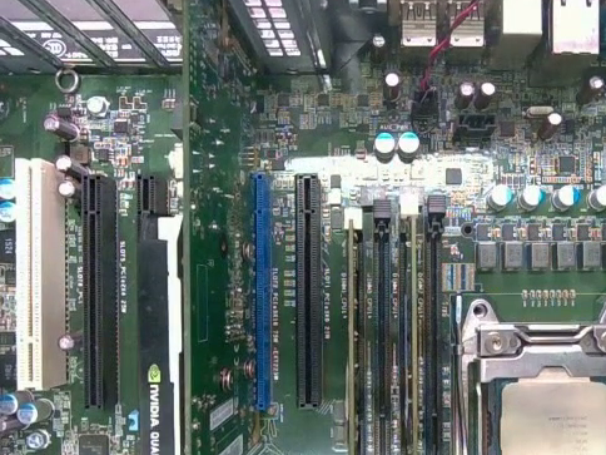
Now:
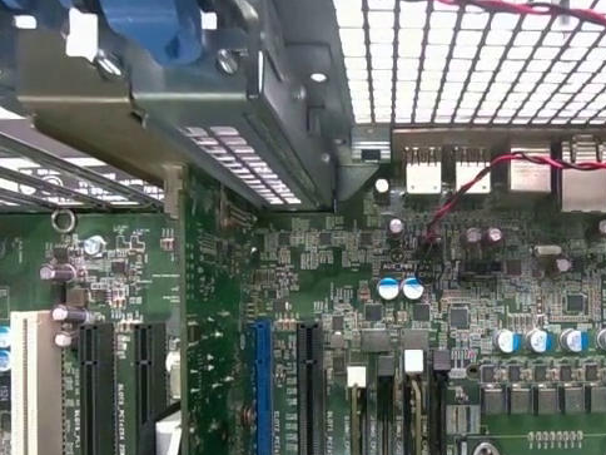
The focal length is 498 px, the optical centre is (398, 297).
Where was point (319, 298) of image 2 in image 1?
[318, 157]
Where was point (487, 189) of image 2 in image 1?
[481, 42]
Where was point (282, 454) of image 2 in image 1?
[280, 310]
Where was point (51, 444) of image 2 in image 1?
[55, 294]
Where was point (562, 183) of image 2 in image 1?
[553, 26]
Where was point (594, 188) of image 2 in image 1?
[583, 29]
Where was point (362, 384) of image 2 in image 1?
[358, 226]
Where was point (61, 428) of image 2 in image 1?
[65, 283]
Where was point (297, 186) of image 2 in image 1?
[296, 15]
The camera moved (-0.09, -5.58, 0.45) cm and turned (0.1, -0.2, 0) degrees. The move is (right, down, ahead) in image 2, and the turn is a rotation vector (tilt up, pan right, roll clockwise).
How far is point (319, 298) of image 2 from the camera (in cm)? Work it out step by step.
Same point in image 1: (318, 157)
Lens distortion: small
Without the rotation = (318, 157) rotated by (-0.1, 0.2, 0) degrees = (320, 158)
Disparity in y = 158 - 298 = -140 px
Pixels from centre = 158 - 297 = -139 px
Depth = (focal length * move down - pixels from centre * move ahead) / disparity = (498 * (-5.58) - (-139) * 0.45) / (-140) = (-2778.84 - (-62.55)) / (-140) = -2716.29 / (-140) = 19.4 cm
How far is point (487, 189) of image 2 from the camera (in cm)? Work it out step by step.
Same point in image 1: (481, 42)
Lens distortion: small
Without the rotation = (481, 42) rotated by (-0.1, 0.2, 0) degrees = (483, 43)
Disparity in y = 43 - 189 = -146 px
Pixels from centre = 43 - 297 = -254 px
Depth = (focal length * move down - pixels from centre * move ahead) / disparity = (498 * (-5.58) - (-254) * 0.45) / (-146) = (-2778.84 - (-114.3)) / (-146) = -2664.54 / (-146) = 18.3 cm
